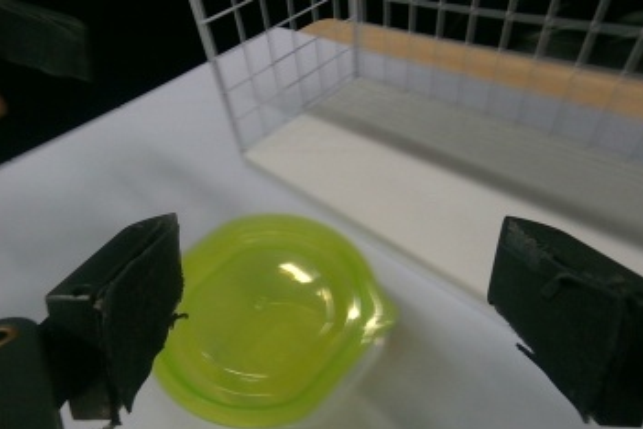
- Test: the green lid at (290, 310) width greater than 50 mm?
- yes
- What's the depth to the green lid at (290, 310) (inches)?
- 7 in
